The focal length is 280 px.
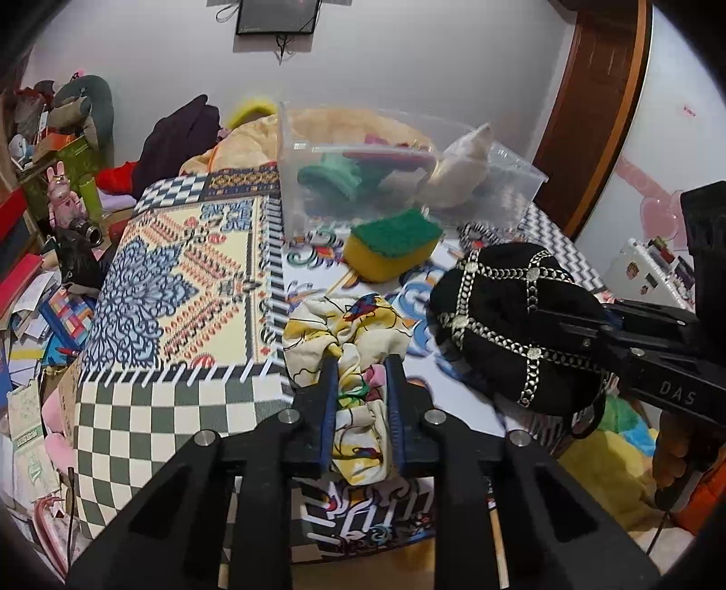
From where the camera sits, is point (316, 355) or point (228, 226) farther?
point (228, 226)

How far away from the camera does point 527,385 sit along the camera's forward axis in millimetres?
121

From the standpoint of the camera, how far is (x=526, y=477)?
0.048 m

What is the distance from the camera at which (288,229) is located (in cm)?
19.9

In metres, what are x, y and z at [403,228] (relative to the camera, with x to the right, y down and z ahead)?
(0.027, -0.044, 0.187)

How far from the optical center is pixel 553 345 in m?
0.123

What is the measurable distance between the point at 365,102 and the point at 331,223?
1.576 m

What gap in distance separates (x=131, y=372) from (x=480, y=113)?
2.202m

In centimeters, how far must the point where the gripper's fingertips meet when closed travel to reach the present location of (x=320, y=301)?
3.8

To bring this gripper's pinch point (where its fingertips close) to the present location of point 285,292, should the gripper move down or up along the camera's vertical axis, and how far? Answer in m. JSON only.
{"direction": "up", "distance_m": 0.036}

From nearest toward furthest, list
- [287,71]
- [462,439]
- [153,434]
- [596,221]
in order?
[462,439] < [153,434] < [596,221] < [287,71]

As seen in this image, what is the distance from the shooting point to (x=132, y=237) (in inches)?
7.26

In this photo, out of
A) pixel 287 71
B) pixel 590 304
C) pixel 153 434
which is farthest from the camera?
pixel 287 71

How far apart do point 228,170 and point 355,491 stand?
13.06 inches

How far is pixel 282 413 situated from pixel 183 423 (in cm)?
7.4

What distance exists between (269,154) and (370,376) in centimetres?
72.9

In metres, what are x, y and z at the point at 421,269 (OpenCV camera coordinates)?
(0.043, -0.018, 0.206)

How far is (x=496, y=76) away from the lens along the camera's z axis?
1.349 m

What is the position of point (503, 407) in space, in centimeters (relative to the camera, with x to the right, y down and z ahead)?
(8.1, 6.6, 13.8)

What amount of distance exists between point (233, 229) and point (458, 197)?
0.192m

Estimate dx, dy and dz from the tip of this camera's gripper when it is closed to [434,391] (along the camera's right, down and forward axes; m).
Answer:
(0.038, 0.018, 0.010)

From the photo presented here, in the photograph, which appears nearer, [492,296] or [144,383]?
[144,383]

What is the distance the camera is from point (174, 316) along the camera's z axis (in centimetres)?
14.4

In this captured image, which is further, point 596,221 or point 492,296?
point 596,221

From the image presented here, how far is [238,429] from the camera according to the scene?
11.0 centimetres

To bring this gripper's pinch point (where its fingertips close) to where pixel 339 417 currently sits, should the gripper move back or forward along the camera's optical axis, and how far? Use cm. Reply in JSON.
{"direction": "back", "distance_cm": 3.1}

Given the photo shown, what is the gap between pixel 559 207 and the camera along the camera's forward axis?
1740 millimetres
